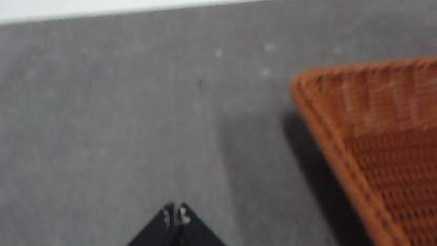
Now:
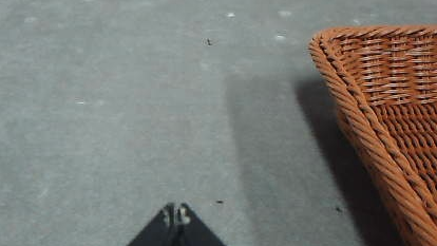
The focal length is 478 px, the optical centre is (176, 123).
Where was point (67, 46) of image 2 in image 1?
[67, 98]
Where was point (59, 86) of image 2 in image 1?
[62, 138]
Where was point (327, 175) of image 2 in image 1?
[316, 208]
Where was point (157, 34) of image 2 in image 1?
[151, 78]
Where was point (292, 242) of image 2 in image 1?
out of view
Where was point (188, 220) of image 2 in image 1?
on the gripper
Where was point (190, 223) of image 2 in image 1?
on the gripper
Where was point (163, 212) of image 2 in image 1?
on the gripper
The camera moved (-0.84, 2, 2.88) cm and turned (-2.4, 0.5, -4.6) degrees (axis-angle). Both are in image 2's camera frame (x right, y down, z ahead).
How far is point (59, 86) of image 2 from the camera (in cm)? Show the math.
Same point in image 1: (62, 138)
Lens distortion: small
Corrected for the turn = (62, 138) rotated by (2.4, -0.5, 4.6) degrees = (58, 109)
Shift in y = 109 - 86 = 23 px
Pixels from centre = 109 - 123 = -14 px
Depth = (focal length * move down - pixels from centre * move ahead) / shift = (478 * 2 - (-14) * 2.88) / 23 = (956 - (-40.32)) / 23 = 996.32 / 23 = 43.3 cm
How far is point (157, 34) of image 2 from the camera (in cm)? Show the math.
Same point in image 1: (151, 78)
Lens distortion: small
Corrected for the turn = (151, 78) rotated by (2.4, -0.5, 4.6) degrees = (151, 56)
Shift in y = 56 - 34 = 22 px
Pixels from centre = 56 - 123 = -67 px
Depth = (focal length * move down - pixels from centre * move ahead) / shift = (478 * 2 - (-67) * 2.88) / 22 = (956 - (-192.96)) / 22 = 1148.96 / 22 = 52.2 cm
